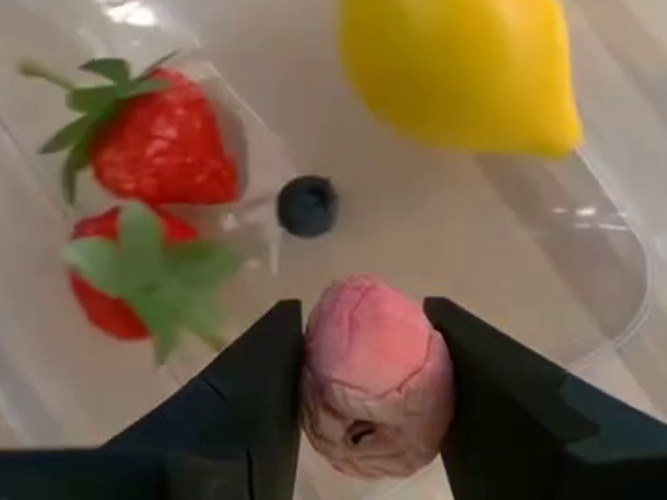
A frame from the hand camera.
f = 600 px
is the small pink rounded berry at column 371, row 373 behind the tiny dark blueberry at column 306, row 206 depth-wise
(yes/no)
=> No
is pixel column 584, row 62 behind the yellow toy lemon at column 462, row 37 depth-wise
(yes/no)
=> Yes
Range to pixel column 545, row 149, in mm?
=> Approximately 126 mm
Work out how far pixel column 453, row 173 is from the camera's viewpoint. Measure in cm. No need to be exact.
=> Approximately 16 cm
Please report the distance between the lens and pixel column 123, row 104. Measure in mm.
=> Approximately 130 mm
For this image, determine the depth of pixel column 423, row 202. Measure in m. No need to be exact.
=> Approximately 0.16 m
